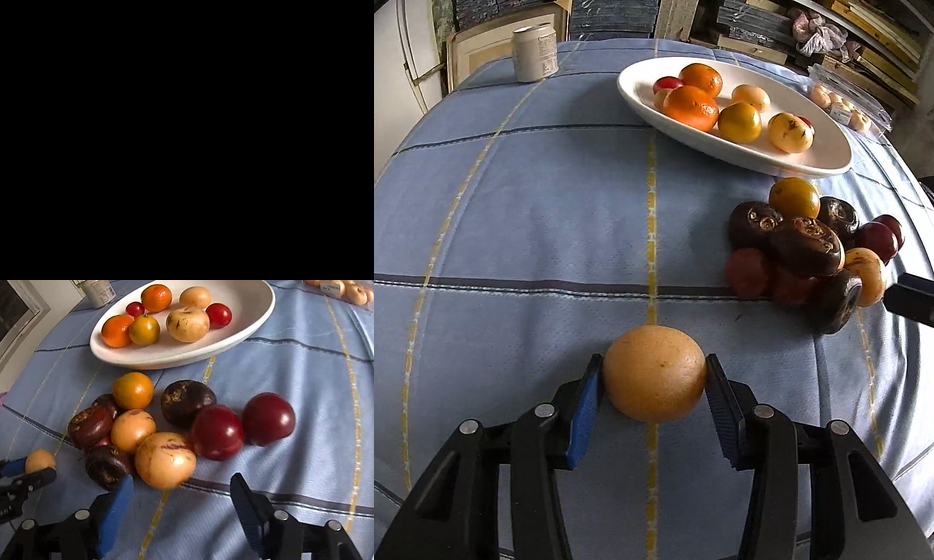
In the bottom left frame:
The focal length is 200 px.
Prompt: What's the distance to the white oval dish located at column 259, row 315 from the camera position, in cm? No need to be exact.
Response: 17 centimetres

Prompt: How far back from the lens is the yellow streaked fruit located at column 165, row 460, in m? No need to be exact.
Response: 0.13 metres

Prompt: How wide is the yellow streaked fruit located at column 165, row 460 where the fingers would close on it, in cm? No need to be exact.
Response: 4 centimetres

